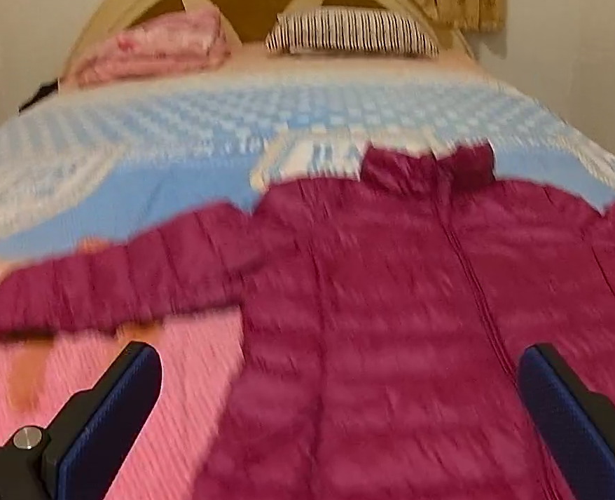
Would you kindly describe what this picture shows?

A magenta puffer jacket is spread out on a bed with a colourful cover, with a striped pillow and a pink folded item at the far end and two dark gripper fingers in the foreground.

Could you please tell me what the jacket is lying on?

The jacket is lying on the bed.

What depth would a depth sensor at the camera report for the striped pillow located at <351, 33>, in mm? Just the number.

1416

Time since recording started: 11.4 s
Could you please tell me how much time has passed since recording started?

11.4 s

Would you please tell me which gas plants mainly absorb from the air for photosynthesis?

Carbon dioxide

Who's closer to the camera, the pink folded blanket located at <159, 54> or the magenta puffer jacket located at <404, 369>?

magenta puffer jacket

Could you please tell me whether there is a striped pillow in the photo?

Yes, there is.

